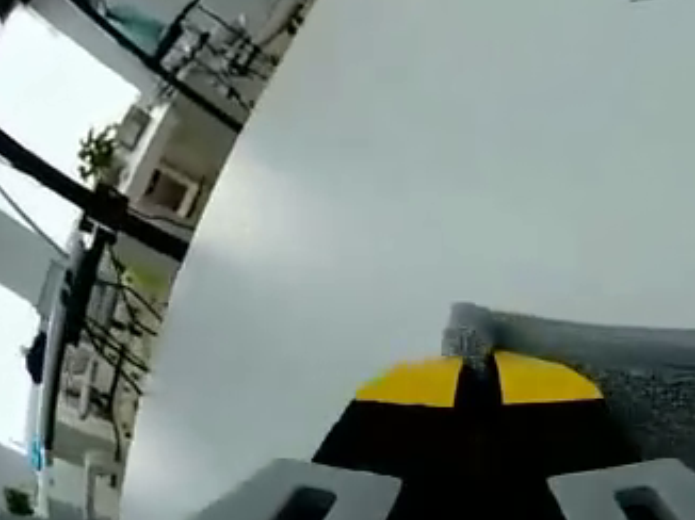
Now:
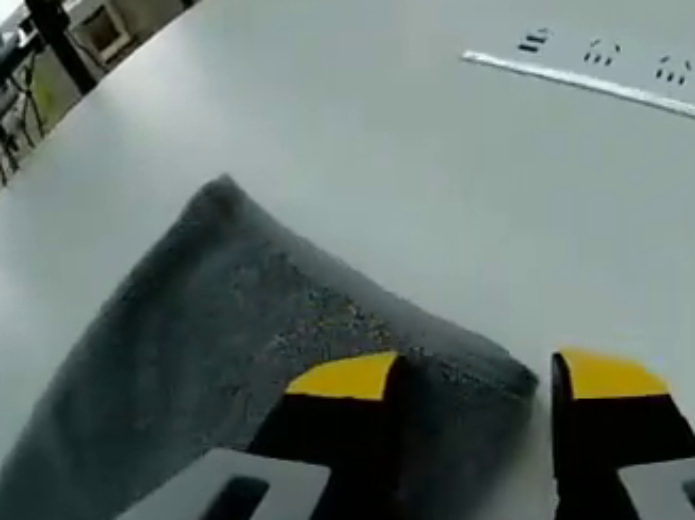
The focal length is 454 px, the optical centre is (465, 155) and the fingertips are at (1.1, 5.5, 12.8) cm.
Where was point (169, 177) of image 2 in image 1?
[322, 300]
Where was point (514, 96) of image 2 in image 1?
out of view
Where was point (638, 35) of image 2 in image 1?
out of view
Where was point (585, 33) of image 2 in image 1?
out of view
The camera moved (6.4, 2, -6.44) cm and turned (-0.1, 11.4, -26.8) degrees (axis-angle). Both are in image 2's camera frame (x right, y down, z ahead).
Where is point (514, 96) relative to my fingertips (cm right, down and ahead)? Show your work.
In image 1: out of view, so can't triangulate
Estimated depth ≈ 23.1 cm
Right of the camera = (x - centre x) * depth / focal length = (514 - 465) * 23.1 / 454 = 2.5 cm
Down from the camera = (y - centre y) * depth / focal length = (96 - 155) * 23.1 / 454 = -3.0 cm
Offset = (right, down, depth) - fingertips = (2.5, -3.0, 23.1) - (1.1, 5.5, 12.8) = (1.4, -8.5, 10.3) cm
If I closed now, would that point be between the fingertips? no
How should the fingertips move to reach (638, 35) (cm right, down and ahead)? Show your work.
In image 1: out of view, so can't triangulate
Estimated depth ≈ 25.0 cm
Right of the camera ≈ 10.3 cm
Down from the camera ≈ -7.2 cm
Offset = (right, down, depth) - fingertips = (10.3, -7.2, 25.0) - (1.1, 5.5, 12.8) = (9.2, -12.7, 12.2) cm
If I closed now, would that point be between the fingertips? no
